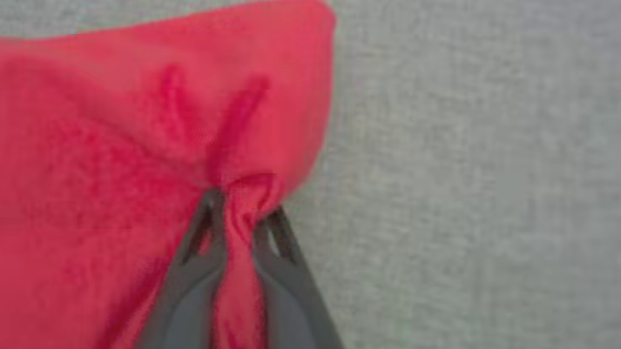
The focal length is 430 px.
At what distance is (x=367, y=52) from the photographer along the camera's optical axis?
0.136 meters

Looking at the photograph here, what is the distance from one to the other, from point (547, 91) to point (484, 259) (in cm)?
5.7

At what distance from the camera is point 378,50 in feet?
0.449

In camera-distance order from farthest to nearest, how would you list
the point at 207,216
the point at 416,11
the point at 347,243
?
the point at 416,11 > the point at 347,243 > the point at 207,216

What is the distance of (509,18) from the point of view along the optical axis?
0.148 m

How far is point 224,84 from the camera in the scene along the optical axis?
0.109 metres

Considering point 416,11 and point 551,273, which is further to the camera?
point 416,11

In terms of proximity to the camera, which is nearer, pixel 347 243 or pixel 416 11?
pixel 347 243

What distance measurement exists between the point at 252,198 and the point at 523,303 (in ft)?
0.245

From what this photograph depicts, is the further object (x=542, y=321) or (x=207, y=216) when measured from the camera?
(x=542, y=321)

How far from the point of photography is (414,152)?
12.6 centimetres

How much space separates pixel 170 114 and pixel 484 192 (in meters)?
0.088

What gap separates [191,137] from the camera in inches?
4.26

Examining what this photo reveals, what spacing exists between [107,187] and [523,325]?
0.369 feet

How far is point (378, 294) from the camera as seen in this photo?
113 mm

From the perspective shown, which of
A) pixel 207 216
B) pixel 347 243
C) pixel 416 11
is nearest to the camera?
pixel 207 216

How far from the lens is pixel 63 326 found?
9.5 centimetres

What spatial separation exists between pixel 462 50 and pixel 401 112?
31mm

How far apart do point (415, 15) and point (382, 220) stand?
0.230 ft

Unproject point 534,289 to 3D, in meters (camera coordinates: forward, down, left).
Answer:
(0.118, 0.030, -0.057)

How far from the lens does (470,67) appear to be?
0.455ft

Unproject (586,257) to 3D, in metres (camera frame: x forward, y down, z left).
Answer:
(0.123, 0.022, -0.072)

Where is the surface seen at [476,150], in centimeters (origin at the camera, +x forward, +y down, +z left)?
(12.9, -0.7, -4.6)
